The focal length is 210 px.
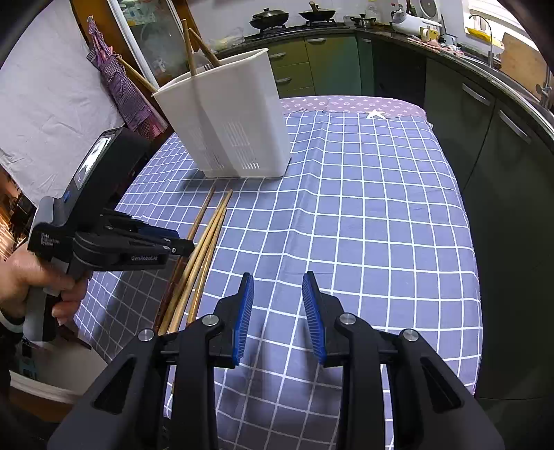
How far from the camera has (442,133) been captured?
1.996 feet

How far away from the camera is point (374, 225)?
0.665ft

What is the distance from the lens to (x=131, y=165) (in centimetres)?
12.5

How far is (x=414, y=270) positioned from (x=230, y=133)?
243 mm

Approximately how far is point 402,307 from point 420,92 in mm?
1010

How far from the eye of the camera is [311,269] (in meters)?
0.195

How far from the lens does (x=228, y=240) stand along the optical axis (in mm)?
238

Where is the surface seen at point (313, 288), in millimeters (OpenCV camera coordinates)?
(20, 31, 105)

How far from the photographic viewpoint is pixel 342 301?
17.1 cm

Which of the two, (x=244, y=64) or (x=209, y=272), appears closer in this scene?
(x=244, y=64)

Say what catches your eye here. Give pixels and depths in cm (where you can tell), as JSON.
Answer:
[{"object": "purple checked cloth", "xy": [117, 80]}, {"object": "chopsticks", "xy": [207, 238], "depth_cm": 24.4}, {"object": "holder", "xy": [228, 127], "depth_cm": 21.9}]

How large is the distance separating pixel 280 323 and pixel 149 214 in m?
0.276

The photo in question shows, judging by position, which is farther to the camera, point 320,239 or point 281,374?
point 320,239

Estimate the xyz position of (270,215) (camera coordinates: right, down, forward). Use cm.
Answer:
(-0.5, -1.5, 24.3)

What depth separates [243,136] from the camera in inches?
8.87

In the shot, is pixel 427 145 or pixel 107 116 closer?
pixel 427 145

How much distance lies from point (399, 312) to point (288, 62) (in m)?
1.712

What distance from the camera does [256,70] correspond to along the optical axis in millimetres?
158
